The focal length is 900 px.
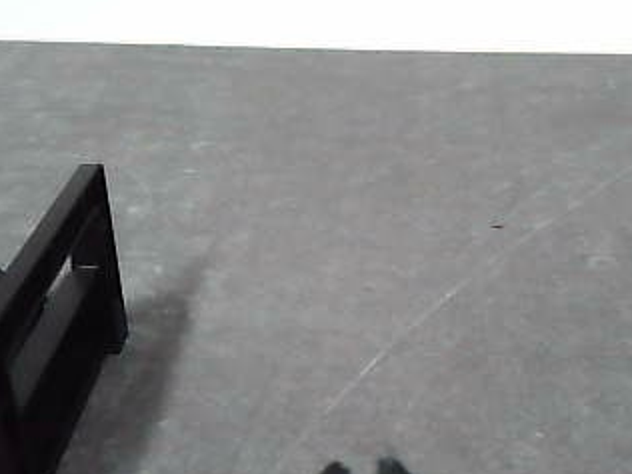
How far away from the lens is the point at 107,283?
0.351 metres

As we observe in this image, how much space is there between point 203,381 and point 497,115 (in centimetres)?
32.5

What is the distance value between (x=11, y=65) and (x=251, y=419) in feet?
1.451

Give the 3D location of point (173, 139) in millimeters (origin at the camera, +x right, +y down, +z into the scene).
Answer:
(-87, -60, 558)

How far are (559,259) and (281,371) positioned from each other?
0.512 ft

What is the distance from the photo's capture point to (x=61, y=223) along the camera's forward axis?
29.9 centimetres

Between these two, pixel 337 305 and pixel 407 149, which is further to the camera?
pixel 407 149

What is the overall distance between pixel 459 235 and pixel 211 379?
16.1 centimetres

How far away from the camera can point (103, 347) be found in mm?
356

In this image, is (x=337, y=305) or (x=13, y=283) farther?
(x=337, y=305)

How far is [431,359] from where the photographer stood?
1.177ft

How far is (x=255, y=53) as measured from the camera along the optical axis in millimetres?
710

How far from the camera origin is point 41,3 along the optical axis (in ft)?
2.360

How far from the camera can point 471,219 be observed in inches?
18.35

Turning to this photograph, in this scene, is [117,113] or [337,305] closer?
[337,305]

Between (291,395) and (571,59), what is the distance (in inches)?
18.16

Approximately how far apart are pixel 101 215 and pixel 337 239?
139mm

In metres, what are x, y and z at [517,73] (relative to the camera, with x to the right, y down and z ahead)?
(0.150, -0.122, 0.670)

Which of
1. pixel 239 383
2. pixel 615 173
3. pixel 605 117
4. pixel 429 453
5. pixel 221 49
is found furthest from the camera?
pixel 221 49

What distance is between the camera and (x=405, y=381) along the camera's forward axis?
34.7cm

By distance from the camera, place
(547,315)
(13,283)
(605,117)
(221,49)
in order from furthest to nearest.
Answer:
(221,49)
(605,117)
(547,315)
(13,283)

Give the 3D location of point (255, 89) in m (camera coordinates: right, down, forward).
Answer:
(-0.042, -0.103, 0.635)

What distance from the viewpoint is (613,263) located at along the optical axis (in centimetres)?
42.5
